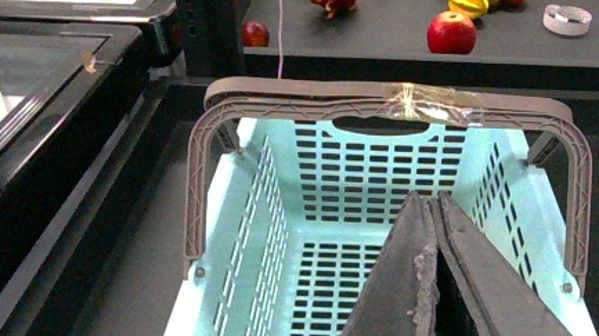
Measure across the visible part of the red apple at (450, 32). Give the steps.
True size ≈ 9.4 cm
Opposite edges: (428, 32), (476, 32)
Size in the image = 476 − 428 = 48 px
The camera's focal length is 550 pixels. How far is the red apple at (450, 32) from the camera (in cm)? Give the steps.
Distance from the camera = focal length × true size ÷ size in the image = 550 × 9.4 ÷ 48 = 107.7 cm
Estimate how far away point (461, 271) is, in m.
0.078
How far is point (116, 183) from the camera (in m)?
0.698
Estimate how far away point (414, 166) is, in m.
0.661
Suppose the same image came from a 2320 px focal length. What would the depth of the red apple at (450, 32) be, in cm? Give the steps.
Distance from the camera = focal length × true size ÷ size in the image = 2320 × 9.4 ÷ 48 = 454.3 cm
